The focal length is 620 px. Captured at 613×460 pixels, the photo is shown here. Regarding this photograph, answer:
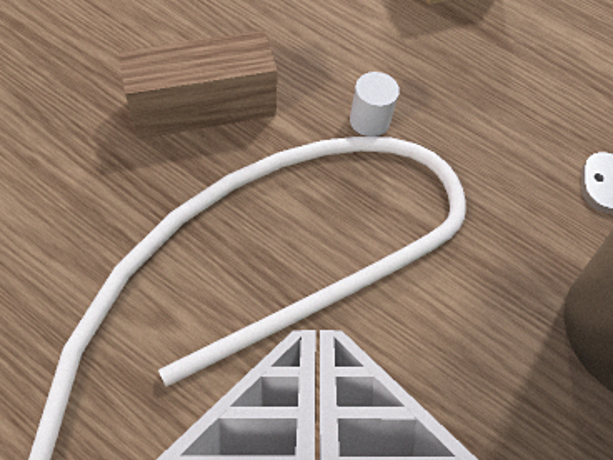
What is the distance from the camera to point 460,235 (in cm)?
22.7

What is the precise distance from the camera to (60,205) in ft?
0.73

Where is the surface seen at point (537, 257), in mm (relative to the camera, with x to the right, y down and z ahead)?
(84, 10, 224)

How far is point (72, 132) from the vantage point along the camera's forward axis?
0.24 meters

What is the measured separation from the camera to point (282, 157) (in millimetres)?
231

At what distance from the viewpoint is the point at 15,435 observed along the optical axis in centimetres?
18.4

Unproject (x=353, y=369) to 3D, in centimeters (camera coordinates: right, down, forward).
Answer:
(0.9, 2.5, 11.2)

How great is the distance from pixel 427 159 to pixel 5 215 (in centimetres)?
15.4

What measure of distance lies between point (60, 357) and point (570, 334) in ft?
0.54

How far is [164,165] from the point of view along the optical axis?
0.764 ft

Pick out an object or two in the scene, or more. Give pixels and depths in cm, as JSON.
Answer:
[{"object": "key", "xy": [612, 182], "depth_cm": 23.8}, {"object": "cap", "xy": [373, 104], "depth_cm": 22.9}, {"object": "block", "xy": [199, 84], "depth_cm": 22.1}]

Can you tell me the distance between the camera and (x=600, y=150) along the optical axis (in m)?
0.25

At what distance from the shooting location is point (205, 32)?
26.7 centimetres

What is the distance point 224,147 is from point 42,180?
6.7cm
